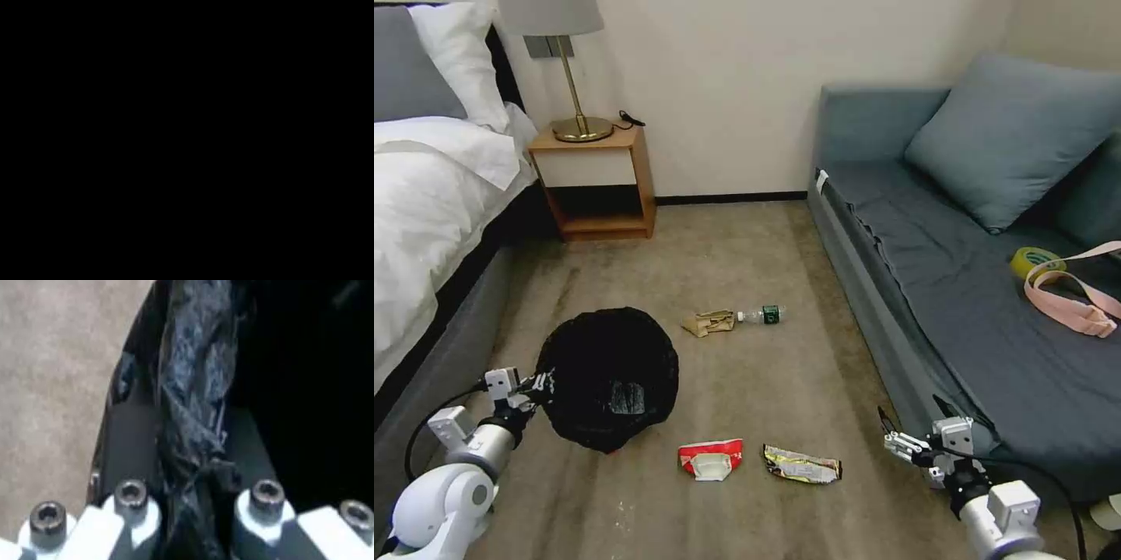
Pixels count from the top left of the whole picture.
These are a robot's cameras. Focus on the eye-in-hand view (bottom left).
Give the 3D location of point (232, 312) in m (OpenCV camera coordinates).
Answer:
(0.013, -0.023, 0.119)

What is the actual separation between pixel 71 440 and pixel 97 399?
3.19 inches

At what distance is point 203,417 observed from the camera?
10.6cm

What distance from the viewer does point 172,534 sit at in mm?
93

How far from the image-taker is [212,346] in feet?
0.368

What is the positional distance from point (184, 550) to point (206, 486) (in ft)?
0.039

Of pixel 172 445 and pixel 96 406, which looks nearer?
pixel 172 445

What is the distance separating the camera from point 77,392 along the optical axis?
0.608 metres

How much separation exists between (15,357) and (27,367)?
2.4 cm

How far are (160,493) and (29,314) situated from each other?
0.647 metres

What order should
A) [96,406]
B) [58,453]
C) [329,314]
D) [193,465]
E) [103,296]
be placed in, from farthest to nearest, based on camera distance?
[103,296]
[96,406]
[58,453]
[329,314]
[193,465]

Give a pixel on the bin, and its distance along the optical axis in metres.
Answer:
(373, 306), 0.201 metres

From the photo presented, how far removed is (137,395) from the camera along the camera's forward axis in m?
0.126

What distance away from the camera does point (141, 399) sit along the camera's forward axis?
0.409 ft

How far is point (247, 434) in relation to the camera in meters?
0.116

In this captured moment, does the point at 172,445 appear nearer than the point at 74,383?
Yes

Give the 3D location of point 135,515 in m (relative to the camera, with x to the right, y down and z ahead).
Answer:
(-0.011, 0.016, 0.091)

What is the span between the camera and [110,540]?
0.080m
